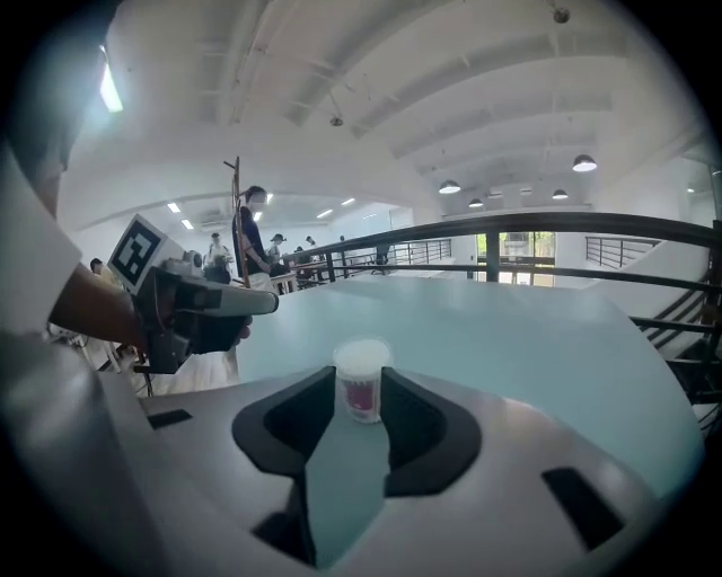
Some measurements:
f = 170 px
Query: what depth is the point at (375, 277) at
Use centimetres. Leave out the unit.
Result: 102.6
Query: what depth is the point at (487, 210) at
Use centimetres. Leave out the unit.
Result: 503.9
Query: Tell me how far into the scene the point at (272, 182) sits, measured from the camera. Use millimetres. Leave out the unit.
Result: 2681
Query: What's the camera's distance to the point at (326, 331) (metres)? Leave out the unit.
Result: 0.396
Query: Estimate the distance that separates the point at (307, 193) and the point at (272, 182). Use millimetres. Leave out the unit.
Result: 733
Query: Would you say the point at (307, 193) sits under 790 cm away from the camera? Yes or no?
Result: Yes
